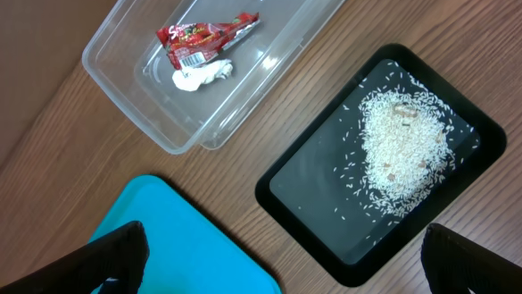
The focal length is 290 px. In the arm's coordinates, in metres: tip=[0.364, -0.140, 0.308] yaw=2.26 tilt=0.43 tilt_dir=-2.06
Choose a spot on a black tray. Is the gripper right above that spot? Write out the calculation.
Black tray: at (352, 245)
Where the gripper would land: (322, 149)
Gap right in the picture ≈ 0.044 m
Gap up in the picture ≈ -0.134 m
Picture right, in the arm's axes = (cos(yaw), sin(yaw)) = (cos(2.26), sin(2.26)) = (-0.636, 0.772)
Picture up, in the arm's axes = (-sin(yaw), cos(yaw)) = (-0.772, -0.636)
Move = gap right × picture right + gap up × picture up = 0.044 × (-0.636, 0.772) + (-0.134) × (-0.772, -0.636) = (0.075, 0.119) m
Goal = tip + move = (0.364, -0.140) + (0.075, 0.119) = (0.439, -0.021) m
Distance to move = √(0.075² + 0.119²) = 0.141 m
Lined up (within 0.02 m)? 0.141 ≥ 0.02, so no
